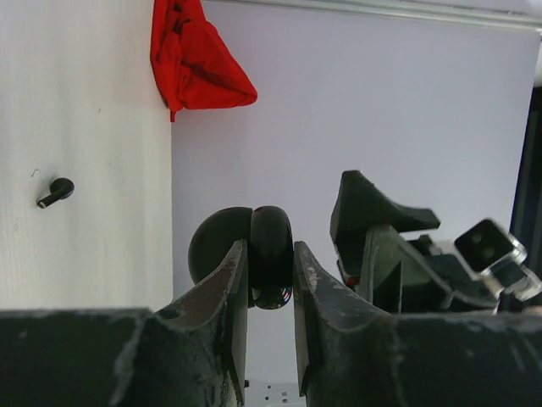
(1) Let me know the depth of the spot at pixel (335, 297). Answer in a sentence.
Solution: Along the camera's viewing axis, the spot at pixel (335, 297) is 0.085 m out.
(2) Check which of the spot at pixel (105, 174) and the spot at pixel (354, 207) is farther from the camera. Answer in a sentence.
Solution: In this photo, of the spot at pixel (105, 174) and the spot at pixel (354, 207), the more distant one is the spot at pixel (105, 174).
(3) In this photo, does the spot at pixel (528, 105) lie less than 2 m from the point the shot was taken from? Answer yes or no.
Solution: Yes
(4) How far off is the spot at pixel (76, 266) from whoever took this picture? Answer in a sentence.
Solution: The camera is separated from the spot at pixel (76, 266) by 0.273 m.
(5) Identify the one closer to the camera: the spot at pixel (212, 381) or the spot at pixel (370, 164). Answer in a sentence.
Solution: Between the spot at pixel (212, 381) and the spot at pixel (370, 164), the lens is nearest to the spot at pixel (212, 381).
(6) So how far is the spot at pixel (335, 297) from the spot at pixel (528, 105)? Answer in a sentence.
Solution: The real-world distance between the spot at pixel (335, 297) and the spot at pixel (528, 105) is approximately 1.065 m.
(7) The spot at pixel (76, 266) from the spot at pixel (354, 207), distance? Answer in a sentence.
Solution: As the crow flies, the spot at pixel (76, 266) to the spot at pixel (354, 207) is 0.235 m.
